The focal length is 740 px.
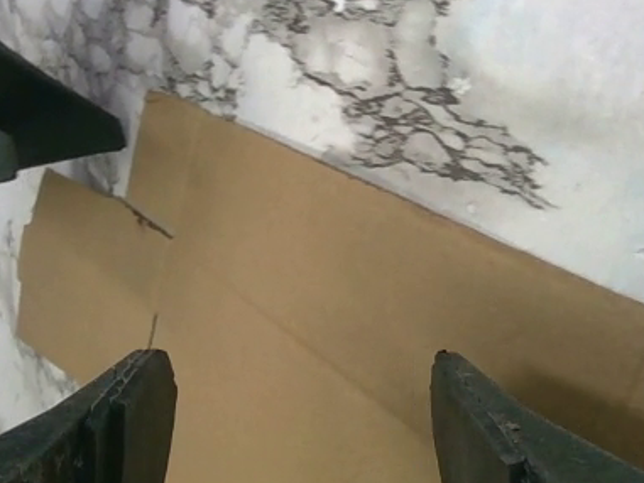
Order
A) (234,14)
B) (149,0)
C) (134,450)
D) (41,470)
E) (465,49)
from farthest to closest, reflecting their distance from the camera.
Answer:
(149,0) → (234,14) → (465,49) → (134,450) → (41,470)

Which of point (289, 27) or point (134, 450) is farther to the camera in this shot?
point (289, 27)

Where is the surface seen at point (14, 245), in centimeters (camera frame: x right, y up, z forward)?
(-17.0, -0.3, 40.5)

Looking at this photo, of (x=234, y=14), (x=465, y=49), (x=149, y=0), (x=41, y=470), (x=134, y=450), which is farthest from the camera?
(x=149, y=0)

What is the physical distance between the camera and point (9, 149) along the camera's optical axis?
0.21m

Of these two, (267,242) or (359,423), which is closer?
(359,423)

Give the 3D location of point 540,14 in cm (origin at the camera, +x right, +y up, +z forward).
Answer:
(4.7, 4.9, 16.0)

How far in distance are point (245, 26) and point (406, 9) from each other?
0.07 metres

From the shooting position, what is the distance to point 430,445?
0.572 ft

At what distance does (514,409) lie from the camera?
0.345 feet

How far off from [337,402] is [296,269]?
0.136 ft

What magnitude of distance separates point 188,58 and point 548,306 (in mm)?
172

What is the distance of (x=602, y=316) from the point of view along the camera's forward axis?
0.472 feet

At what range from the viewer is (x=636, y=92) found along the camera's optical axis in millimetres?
142

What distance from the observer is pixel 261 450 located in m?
0.22

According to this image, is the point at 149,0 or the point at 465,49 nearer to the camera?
the point at 465,49

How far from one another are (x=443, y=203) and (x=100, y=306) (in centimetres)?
19.0

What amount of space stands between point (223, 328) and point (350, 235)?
0.217 feet

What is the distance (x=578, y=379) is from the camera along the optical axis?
14.7 centimetres

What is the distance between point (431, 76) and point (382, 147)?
23 mm

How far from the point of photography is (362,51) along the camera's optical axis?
0.20m

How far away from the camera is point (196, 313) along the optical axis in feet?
0.84

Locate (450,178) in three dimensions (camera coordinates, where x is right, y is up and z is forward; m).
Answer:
(0.031, 0.015, 0.176)
